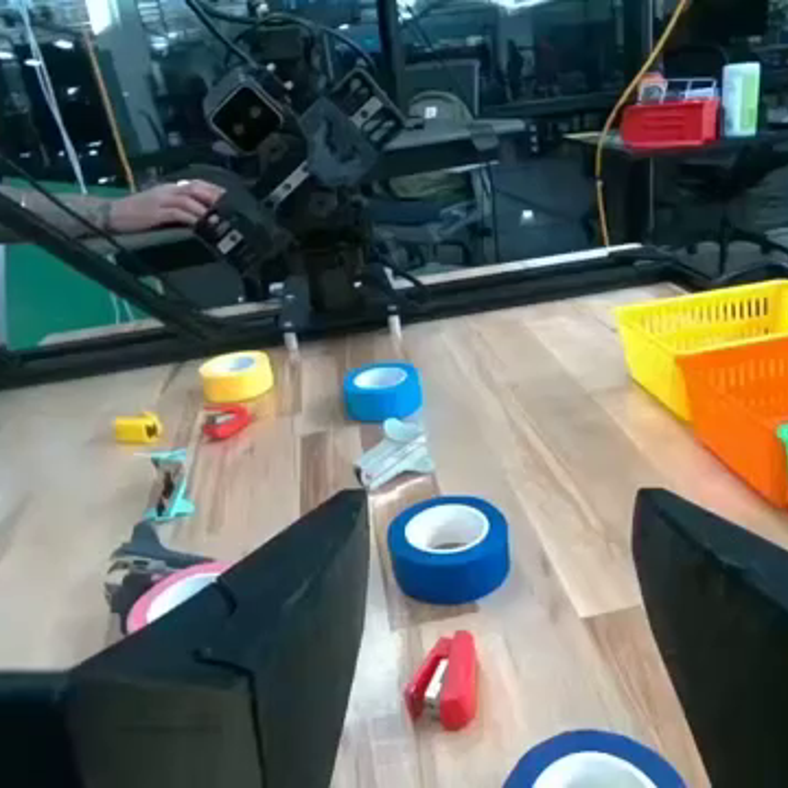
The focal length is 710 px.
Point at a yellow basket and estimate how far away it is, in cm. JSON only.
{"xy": [734, 316], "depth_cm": 57.4}
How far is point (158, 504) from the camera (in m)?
0.450
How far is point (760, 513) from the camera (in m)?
0.388
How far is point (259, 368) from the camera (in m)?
0.606
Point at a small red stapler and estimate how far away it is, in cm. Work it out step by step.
Location: (443, 681)
Edge pixels: (441, 640), (441, 723)
Size in the image = 723 − 640 = 83 px
Actual size ≈ 3.6 cm
Distance = focal length × actual size ÷ size in the image = 710 × 3.6 ÷ 83 = 30.8 cm
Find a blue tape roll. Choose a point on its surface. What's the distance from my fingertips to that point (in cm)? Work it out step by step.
Where the fingertips would meet: pixel (515, 515), depth ≈ 10.9 cm
Blue tape roll: pixel (447, 537), depth ≈ 36.8 cm
Ahead = object depth − fingertip depth = 36.8 − 10.9 = 25.9 cm
Right of the fingertips ≈ -1.0 cm
Down from the fingertips ≈ 5.5 cm
Distance = √(ahead² + right² + down²) = √(25.9² + (-1.0)² + 5.5²) = 26.5 cm
